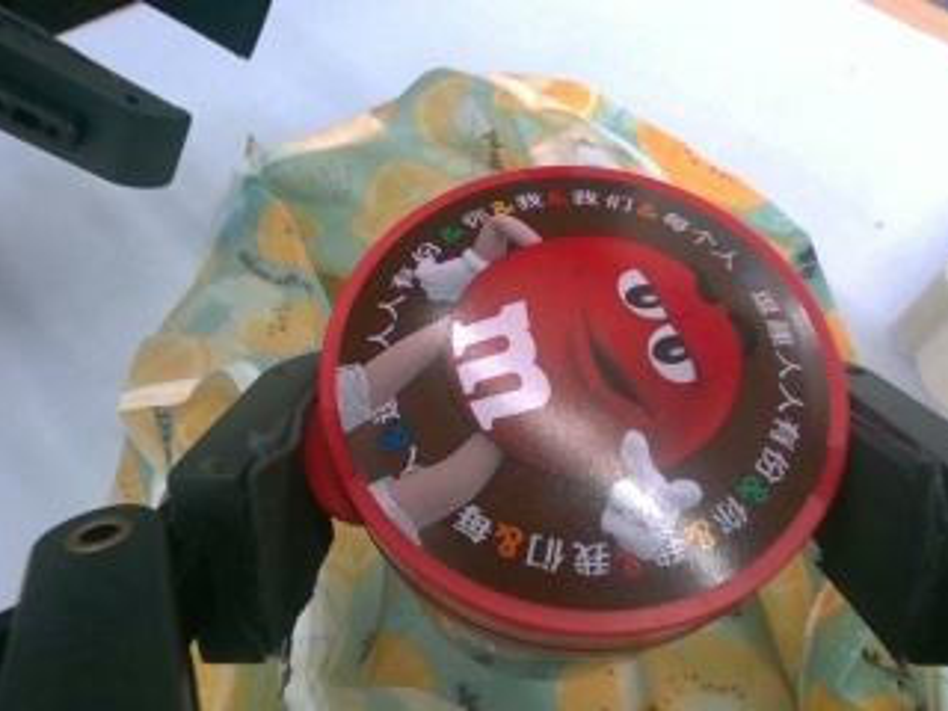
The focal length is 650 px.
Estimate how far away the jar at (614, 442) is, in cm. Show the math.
Real size ≈ 6.3 cm
Edges: (396, 225), (759, 587)
Apparent size = √((759 - 396)² + (587 - 225)²) = 513 px
Depth = focal length × real size / apparent size = 650 × 6.3 / 513 = 8.0 cm
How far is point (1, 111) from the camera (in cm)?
12.5
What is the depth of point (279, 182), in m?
0.242
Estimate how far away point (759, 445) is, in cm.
7.4
